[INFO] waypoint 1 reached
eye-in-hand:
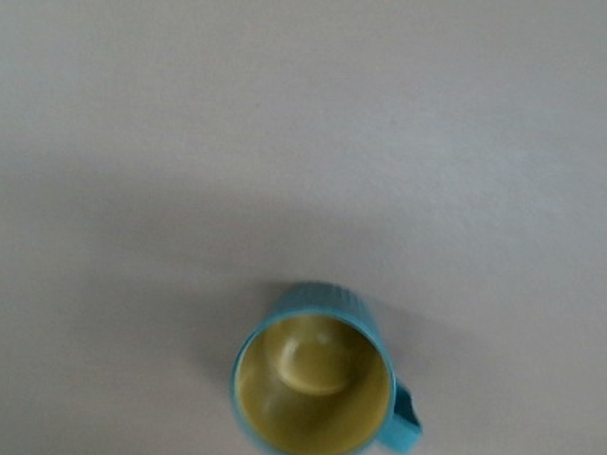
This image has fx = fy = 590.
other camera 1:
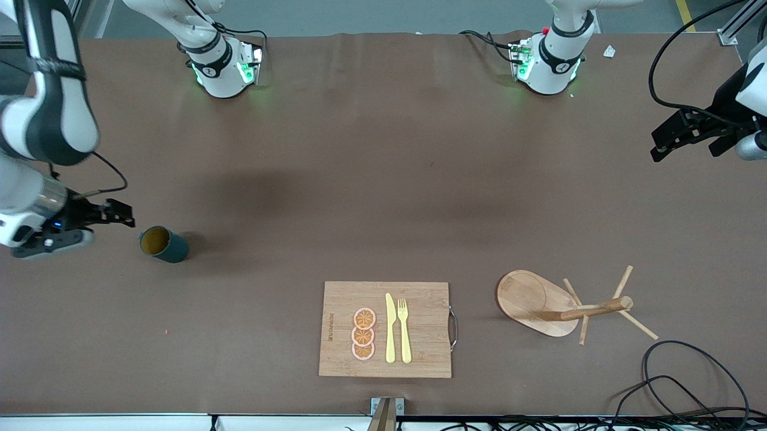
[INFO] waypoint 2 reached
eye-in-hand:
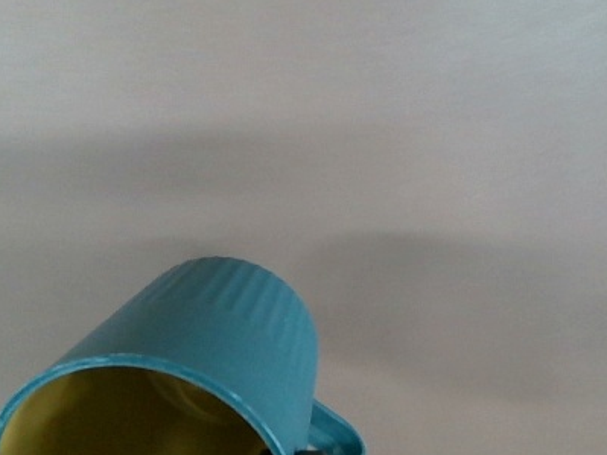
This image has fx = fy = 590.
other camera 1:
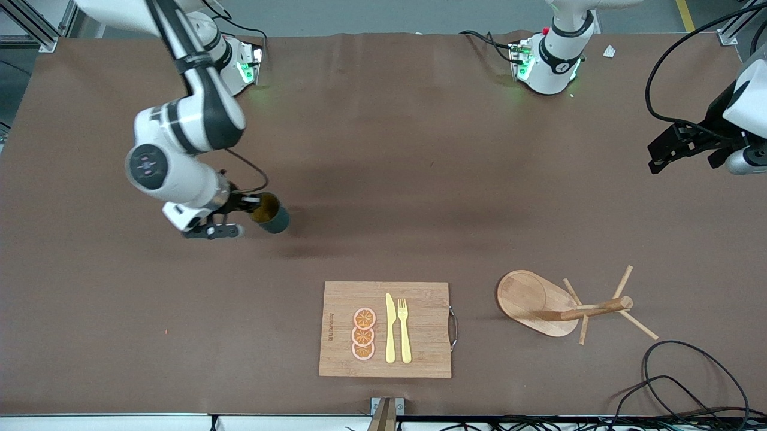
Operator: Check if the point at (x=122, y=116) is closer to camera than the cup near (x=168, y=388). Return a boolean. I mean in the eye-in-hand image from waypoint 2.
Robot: false
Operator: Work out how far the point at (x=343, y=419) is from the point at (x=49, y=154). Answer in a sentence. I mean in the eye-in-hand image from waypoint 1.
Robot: It comes to 24.1 centimeters.
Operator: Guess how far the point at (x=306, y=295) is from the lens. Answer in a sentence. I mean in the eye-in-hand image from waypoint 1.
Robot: The camera is 33.6 centimeters from the point at (x=306, y=295).
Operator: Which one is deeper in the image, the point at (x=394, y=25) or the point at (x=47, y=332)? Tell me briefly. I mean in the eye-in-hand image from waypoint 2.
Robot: Looks like the point at (x=47, y=332).
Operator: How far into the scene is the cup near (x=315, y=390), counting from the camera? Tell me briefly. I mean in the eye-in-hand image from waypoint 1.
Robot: 36.4 centimeters or so.
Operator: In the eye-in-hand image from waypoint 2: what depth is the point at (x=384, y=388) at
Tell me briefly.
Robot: Around 31.4 centimeters.
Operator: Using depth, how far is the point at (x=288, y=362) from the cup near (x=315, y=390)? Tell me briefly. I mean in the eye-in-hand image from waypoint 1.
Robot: Estimated: 2.4 centimeters.
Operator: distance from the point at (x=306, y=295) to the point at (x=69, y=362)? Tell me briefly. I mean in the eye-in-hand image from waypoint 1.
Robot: Roughly 16.6 centimeters.
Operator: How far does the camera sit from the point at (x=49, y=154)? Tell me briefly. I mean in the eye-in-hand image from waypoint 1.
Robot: Approximately 37.4 centimeters.
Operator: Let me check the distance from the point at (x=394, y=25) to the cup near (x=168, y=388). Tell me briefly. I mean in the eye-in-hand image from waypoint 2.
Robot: roughly 18.8 centimeters
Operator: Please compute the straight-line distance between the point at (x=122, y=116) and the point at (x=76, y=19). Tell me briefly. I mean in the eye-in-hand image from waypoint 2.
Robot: Roughly 4.9 centimeters in a straight line.
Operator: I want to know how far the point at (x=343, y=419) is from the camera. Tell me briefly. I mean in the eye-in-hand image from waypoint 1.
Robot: Approximately 33.0 centimeters.
